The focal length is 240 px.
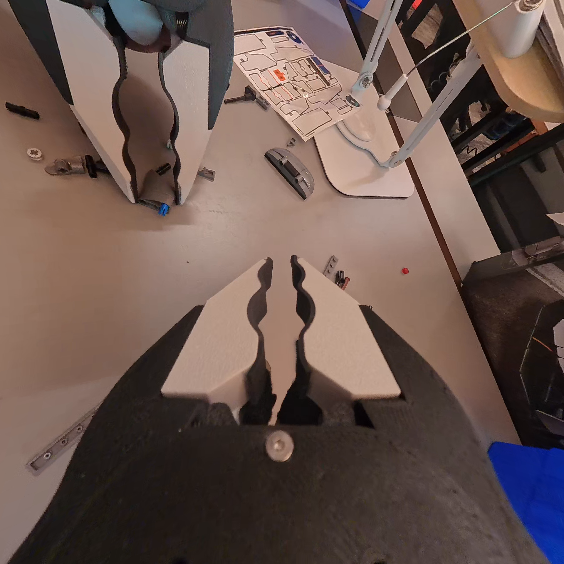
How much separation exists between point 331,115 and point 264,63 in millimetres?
105

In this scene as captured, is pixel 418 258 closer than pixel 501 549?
No

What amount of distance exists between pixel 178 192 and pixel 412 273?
0.288 m

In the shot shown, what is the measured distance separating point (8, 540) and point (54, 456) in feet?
0.120

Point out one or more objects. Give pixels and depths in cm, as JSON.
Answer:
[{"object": "sticker sheet", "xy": [293, 82], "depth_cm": 30.8}, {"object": "blue bin", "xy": [534, 488], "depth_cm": 21.5}]

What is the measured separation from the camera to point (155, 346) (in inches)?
3.02

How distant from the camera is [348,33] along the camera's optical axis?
1.373 ft

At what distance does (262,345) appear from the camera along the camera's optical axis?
7.9 centimetres

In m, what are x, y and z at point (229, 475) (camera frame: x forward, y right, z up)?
(0.045, -0.010, -0.037)

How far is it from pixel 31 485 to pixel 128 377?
132mm

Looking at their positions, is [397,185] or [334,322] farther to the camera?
[397,185]

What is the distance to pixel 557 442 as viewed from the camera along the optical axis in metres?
0.277

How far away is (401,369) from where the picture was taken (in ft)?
0.230

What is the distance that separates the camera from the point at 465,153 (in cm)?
177.5

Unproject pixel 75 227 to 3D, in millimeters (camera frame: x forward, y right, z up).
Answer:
(166, -144, 38)

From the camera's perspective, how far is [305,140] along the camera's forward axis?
0.283 meters

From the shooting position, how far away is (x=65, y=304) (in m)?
0.152

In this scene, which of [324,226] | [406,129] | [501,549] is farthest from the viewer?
[406,129]
